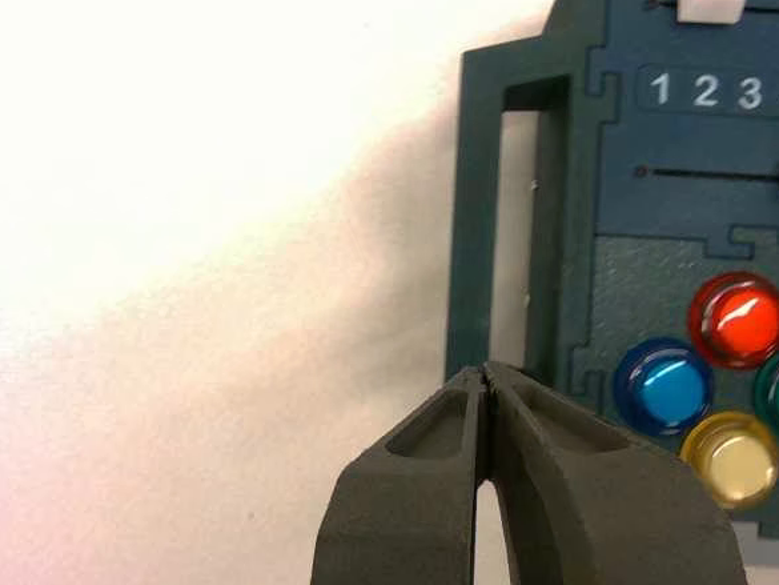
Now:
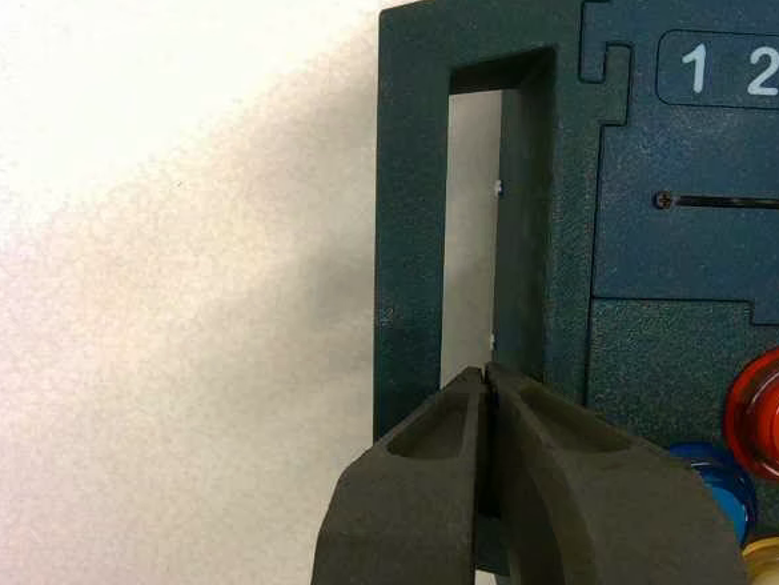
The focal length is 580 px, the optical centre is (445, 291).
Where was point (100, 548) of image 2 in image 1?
[230, 457]
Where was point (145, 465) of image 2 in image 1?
[269, 394]
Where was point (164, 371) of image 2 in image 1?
[289, 323]
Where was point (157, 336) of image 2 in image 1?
[287, 298]
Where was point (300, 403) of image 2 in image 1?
[383, 352]
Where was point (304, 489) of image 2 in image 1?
[382, 419]
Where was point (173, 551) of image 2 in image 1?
[282, 463]
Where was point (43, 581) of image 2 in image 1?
[186, 481]
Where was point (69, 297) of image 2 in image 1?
[231, 268]
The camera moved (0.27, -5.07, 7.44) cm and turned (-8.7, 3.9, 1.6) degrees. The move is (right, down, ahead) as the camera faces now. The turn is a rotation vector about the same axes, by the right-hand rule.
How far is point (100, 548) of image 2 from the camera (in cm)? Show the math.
Same point in image 1: (230, 457)
Lens distortion: small
Without the rotation = (230, 457) rotated by (8.7, -3.9, -1.6) degrees = (195, 375)
Disparity in y = 375 - 548 = -173 px
Pixels from centre = 375 - 291 = 84 px
Depth = (focal length · move down - pixels from centre · move ahead) / disparity = (580 · (-5.07) - 84 · 7.44) / (-173) = (-2940.6 - 624.96) / (-173) = -3565.56 / (-173) = 20.6 cm
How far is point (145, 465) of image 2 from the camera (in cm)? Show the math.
Same point in image 1: (269, 394)
Lens distortion: small
Without the rotation = (269, 394) rotated by (8.7, -3.9, -1.6) degrees = (230, 312)
Disparity in y = 312 - 465 = -153 px
Pixels from centre = 312 - 291 = 21 px
Depth = (focal length · move down - pixels from centre · move ahead) / disparity = (580 · (-5.07) - 21 · 7.44) / (-153) = (-2940.6 - 156.24) / (-153) = -3096.84 / (-153) = 20.2 cm
